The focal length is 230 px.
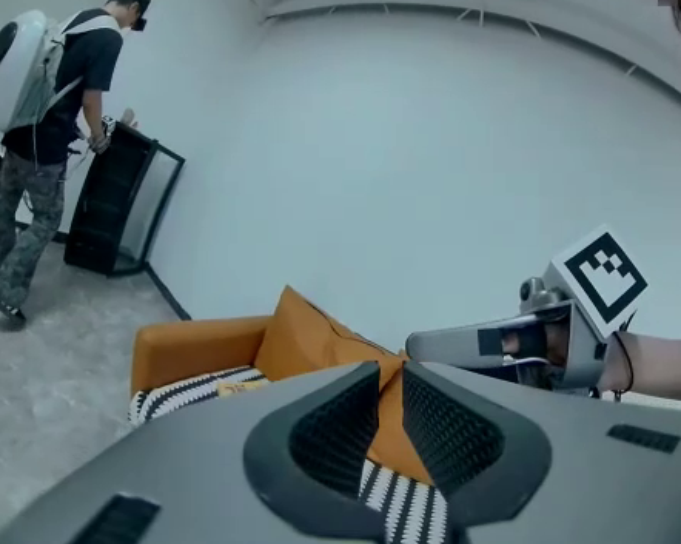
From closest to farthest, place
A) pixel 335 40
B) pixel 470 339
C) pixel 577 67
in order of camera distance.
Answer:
1. pixel 470 339
2. pixel 577 67
3. pixel 335 40

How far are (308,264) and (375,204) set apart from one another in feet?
1.477

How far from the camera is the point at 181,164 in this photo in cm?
175.2

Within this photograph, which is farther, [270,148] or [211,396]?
[270,148]

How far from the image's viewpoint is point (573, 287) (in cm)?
10.5

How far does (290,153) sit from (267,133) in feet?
1.017

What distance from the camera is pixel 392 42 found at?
1.098m

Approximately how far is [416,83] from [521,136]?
2.153 ft

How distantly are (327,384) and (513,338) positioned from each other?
0.132m

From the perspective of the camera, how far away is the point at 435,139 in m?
0.965

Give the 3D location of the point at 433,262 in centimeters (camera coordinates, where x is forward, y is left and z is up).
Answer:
(94.8, -39.9, 3.6)

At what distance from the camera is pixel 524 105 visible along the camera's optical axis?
768 mm

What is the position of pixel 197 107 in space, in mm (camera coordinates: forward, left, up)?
(1804, 1425, 1490)

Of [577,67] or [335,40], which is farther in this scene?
[335,40]

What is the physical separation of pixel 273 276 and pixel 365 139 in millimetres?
894

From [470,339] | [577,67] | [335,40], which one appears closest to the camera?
[470,339]

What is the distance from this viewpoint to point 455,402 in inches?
2.75

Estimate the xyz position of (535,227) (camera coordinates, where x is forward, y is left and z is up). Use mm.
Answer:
(764, -823, 179)

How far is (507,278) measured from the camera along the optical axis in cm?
81.1

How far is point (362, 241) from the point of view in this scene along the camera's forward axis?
42.94 inches

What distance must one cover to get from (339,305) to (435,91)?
1.247 m

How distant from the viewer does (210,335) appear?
2.593ft
